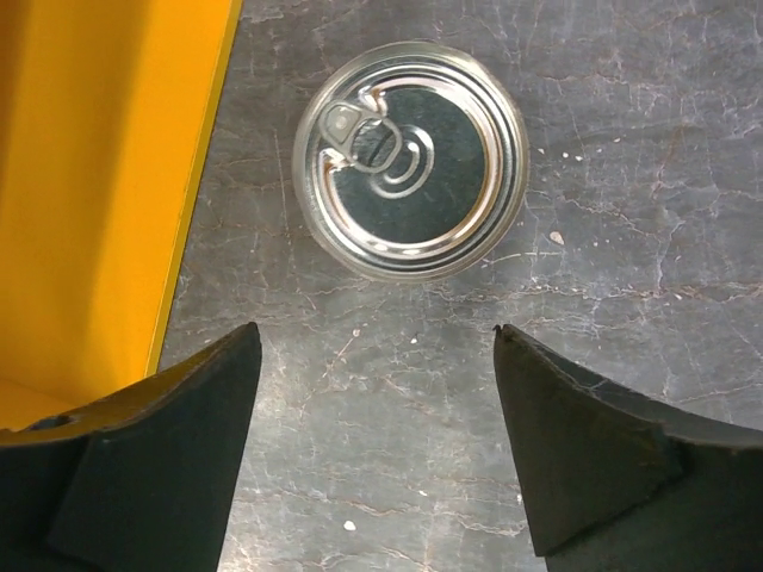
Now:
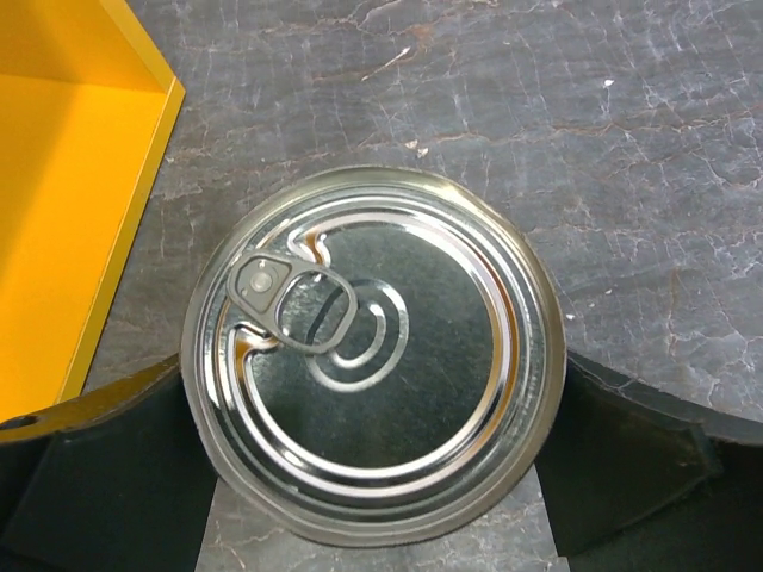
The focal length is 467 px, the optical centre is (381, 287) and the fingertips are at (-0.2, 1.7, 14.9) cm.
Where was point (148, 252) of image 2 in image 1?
[241, 71]
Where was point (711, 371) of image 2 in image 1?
[680, 214]
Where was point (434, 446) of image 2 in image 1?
[439, 234]
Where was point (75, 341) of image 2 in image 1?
[193, 146]
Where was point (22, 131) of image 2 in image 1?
out of view
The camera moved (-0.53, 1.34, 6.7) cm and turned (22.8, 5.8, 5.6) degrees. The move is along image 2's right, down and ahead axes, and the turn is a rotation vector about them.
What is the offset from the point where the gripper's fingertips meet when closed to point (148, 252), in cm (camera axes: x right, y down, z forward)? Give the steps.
Same point in image 1: (241, 71)
Lens distortion: small
Without the rotation = (241, 71) rotated by (-22.8, -5.8, -5.6) degrees = (192, 282)
Shift in x = 192 - 148 = 44 px
Pixels from centre = 192 - 381 = -189 px
Depth = (focal length * move right - pixels from centre * move ahead) / shift = (467 * (-0.53) - (-189) * 6.7) / 44 = (-247.51 - (-1266.3)) / 44 = 1018.79 / 44 = 23.2 cm
Right of the camera = (x - centre x) * depth / focal length = (148 - 381) * 23.2 / 467 = -11.6 cm
Down from the camera = (y - centre y) * depth / focal length = (252 - 287) * 23.2 / 467 = -1.7 cm
Offset = (right, down, depth) - fingertips = (-11.6, -1.7, 23.2) - (-0.2, 1.7, 14.9) = (-11.4, -3.4, 8.3) cm
Would closing now pinch that exact spot? no
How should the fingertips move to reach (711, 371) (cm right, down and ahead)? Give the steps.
Same point in image 1: (680, 214)
Lens distortion: small
Without the rotation = (680, 214) rotated by (-22.8, -5.8, -5.6) degrees = (619, 376)
Shift in x = 619 - 711 = -92 px
Pixels from centre = 619 - 381 = 238 px
Depth = (focal length * move right - pixels from centre * move ahead) / shift = (467 * (-0.53) - 238 * 6.7) / (-92) = (-247.51 - 1594.6) / (-92) = -1842.11 / (-92) = 20.0 cm
Right of the camera: about 14.3 cm
Down from the camera: about 3.6 cm
Offset = (right, down, depth) - fingertips = (14.3, 3.6, 20.0) - (-0.2, 1.7, 14.9) = (14.5, 1.9, 5.1) cm
Would closing now pinch that exact spot? no
